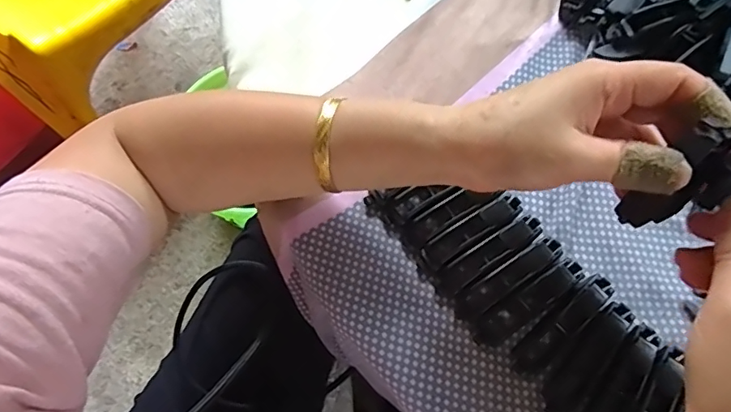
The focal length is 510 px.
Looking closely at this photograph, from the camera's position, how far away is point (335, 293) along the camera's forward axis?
326mm

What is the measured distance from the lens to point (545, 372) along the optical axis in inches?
11.90

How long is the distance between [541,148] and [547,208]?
0.124 meters

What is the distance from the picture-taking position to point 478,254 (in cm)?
31.3

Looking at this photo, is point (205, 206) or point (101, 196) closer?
point (101, 196)

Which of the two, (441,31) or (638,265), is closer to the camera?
(638,265)

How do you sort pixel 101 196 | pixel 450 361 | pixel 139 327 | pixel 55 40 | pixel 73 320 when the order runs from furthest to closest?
1. pixel 139 327
2. pixel 55 40
3. pixel 450 361
4. pixel 101 196
5. pixel 73 320

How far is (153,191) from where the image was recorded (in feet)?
0.985

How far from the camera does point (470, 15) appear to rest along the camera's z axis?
0.392 metres

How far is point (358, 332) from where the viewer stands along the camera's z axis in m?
0.317

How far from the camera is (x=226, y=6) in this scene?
417mm

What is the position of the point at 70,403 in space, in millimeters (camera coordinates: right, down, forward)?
(-141, 94, 245)

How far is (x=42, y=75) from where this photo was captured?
991mm

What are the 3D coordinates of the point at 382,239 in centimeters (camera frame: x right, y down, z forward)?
(1.1, 2.2, 33.5)

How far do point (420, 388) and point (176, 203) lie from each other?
7.23 inches

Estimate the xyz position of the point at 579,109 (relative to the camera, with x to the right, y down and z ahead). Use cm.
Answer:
(9.5, -4.3, 22.8)

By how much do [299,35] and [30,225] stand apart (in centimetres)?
23.4

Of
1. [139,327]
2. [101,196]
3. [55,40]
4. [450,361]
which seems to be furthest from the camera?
[139,327]

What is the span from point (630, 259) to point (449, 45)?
195 mm

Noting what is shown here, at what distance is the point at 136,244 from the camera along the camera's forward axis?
0.290m

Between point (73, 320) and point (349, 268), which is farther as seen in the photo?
point (349, 268)

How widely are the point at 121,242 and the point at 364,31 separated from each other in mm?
233

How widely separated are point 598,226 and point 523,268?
64mm
